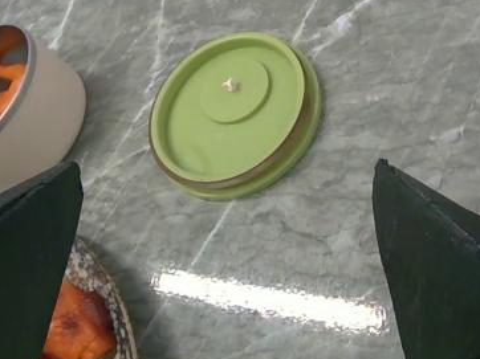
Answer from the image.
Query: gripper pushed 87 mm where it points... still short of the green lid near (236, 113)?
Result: yep
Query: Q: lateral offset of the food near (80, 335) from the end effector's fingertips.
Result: 80 mm to the left
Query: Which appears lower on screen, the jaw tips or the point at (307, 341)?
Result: the point at (307, 341)
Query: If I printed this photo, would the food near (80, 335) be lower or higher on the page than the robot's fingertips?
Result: lower
